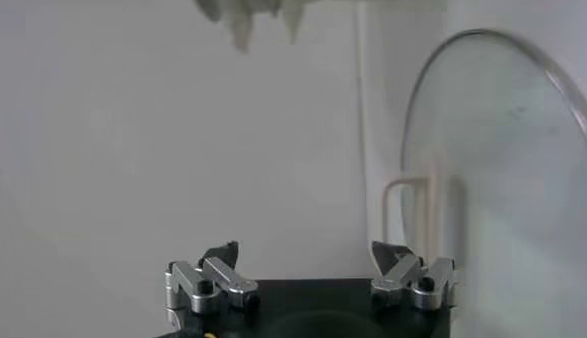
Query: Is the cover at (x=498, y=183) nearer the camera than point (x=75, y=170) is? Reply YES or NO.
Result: YES
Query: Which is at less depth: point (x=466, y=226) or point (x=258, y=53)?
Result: Point (x=466, y=226) sits closer.
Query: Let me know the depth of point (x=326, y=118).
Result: It's about 67 cm away.
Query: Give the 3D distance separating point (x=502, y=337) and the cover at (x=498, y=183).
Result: They're about 11 cm apart.
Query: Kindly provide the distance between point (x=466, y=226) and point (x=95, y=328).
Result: 83 cm or so.
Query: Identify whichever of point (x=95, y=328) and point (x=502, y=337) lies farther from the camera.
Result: The farther one is point (x=95, y=328).
